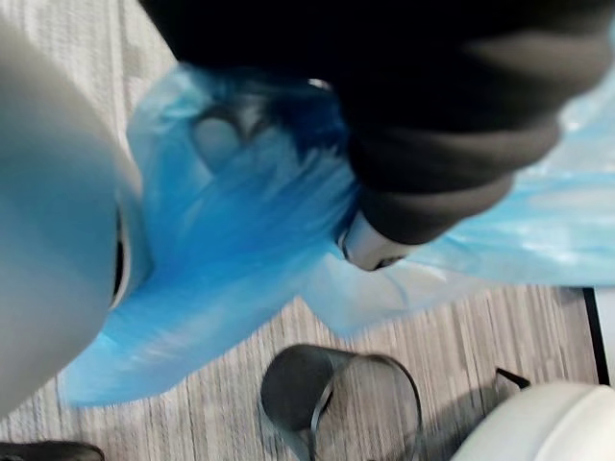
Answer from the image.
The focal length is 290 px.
the surface at <287, 261> z-depth = 4.8 inches.
depth reading for the surface at <79, 313> = 3.4 inches.
3D distance between the surface at <287, 261> and the surface at <557, 155> = 5.8 inches.
depth order the surface at <557, 155> vs the surface at <347, 209> - farther = The surface at <557, 155>.
the surface at <469, 233> / the surface at <79, 313> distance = 6.3 inches.
distance camera to the surface at <263, 182> = 3.9 inches.
measured distance the surface at <347, 209> to the surface at <263, 182> = 1.2 inches.
depth reading for the surface at <230, 432> = 23.2 inches.
